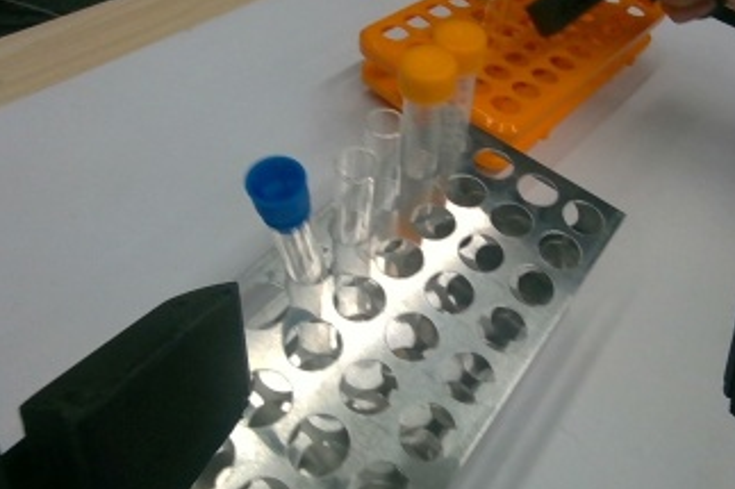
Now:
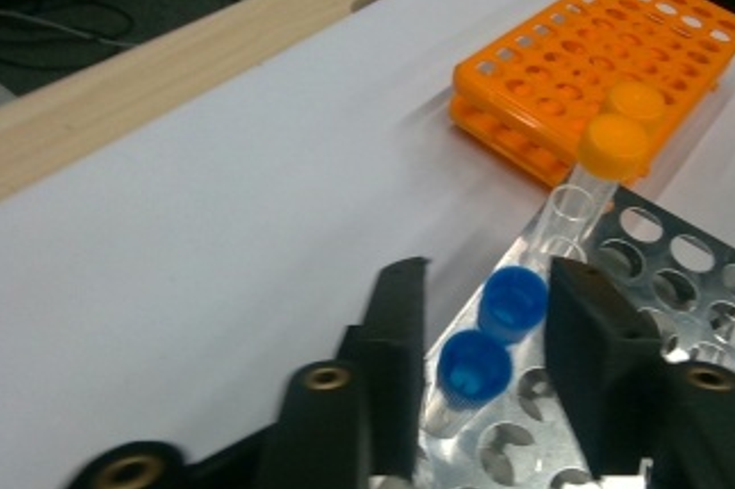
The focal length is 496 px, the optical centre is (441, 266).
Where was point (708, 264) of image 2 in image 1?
[552, 200]
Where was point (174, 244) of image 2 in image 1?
[80, 185]
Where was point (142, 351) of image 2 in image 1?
[34, 277]
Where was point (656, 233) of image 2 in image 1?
[506, 170]
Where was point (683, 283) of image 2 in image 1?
[524, 214]
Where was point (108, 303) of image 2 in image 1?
[7, 234]
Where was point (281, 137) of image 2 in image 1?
[198, 95]
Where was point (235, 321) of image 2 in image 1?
[128, 254]
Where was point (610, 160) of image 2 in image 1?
[418, 83]
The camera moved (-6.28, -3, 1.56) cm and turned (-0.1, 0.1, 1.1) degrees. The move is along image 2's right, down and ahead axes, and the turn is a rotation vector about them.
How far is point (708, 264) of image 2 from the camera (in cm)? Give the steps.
Match in image 1: (552, 200)
Lens distortion: small
With the camera's turn undone = (552, 200) rotated by (0.1, -0.1, -1.1) degrees = (550, 197)
Shift in x = 550 - 708 = -158 px
Pixels from centre = 550 - 441 = 109 px
Depth = (focal length × move right - pixels from centre × move ahead) / shift = (496 × (-6.28) - 109 × 1.56) / (-158) = (-3114.88 - 170.04) / (-158) = -3284.92 / (-158) = 20.8 cm
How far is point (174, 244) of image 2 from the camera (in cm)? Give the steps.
Match in image 1: (80, 185)
Lens distortion: small
With the camera's turn undone = (80, 185) rotated by (0.1, -0.1, -1.1) degrees = (77, 191)
Shift in x = 77 - 174 = -97 px
Pixels from centre = 77 - 441 = -364 px
Depth = (focal length × move right - pixels from centre × move ahead) / shift = (496 × (-6.28) - (-364) × 1.56) / (-97) = (-3114.88 - (-567.84)) / (-97) = -2547.04 / (-97) = 26.3 cm
